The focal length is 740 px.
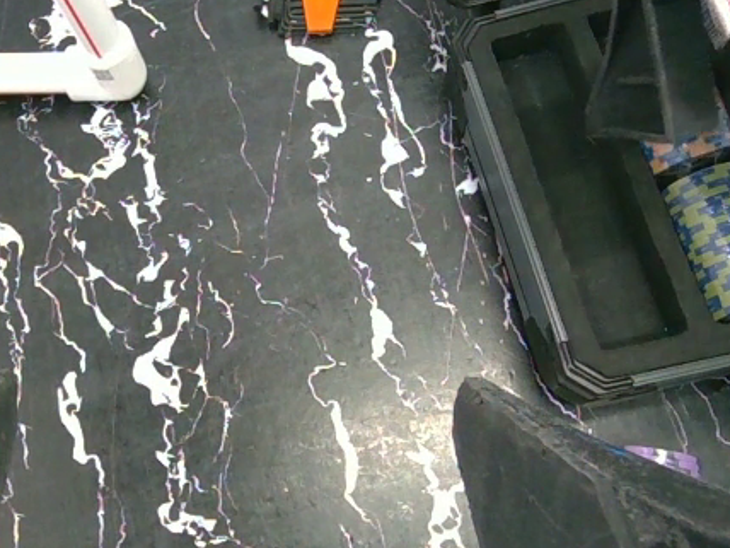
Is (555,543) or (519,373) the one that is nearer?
(555,543)

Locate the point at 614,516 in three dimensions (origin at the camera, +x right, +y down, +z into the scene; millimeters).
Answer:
(29, 28, 90)

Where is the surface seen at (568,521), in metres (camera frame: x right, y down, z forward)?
(0.027, 0.033, 0.102)

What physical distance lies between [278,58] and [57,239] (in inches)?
7.04

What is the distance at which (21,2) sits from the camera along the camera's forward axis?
48.7 centimetres

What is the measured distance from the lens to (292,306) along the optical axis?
413 mm

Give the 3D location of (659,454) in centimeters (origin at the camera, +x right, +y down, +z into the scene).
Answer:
(14.1, 8.8, 38.2)

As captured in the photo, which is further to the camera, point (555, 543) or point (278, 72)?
point (278, 72)

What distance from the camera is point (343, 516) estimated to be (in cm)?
37.6

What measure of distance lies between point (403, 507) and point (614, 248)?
0.167 m

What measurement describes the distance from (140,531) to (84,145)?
0.781 feet

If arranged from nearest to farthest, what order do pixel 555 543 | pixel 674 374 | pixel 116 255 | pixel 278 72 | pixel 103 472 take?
1. pixel 555 543
2. pixel 674 374
3. pixel 103 472
4. pixel 116 255
5. pixel 278 72

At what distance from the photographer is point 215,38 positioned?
1.555ft

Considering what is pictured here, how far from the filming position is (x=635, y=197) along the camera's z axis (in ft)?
1.249

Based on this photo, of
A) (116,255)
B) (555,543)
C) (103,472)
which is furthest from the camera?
(116,255)

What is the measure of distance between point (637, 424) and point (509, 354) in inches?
2.76

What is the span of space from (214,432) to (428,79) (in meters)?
0.246

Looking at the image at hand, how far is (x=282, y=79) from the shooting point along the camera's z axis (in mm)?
463

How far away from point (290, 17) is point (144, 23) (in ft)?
0.325

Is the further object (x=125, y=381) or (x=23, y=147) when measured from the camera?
(x=23, y=147)

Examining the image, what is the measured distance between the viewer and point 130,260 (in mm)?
422

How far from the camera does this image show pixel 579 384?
1.149ft

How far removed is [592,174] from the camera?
404mm
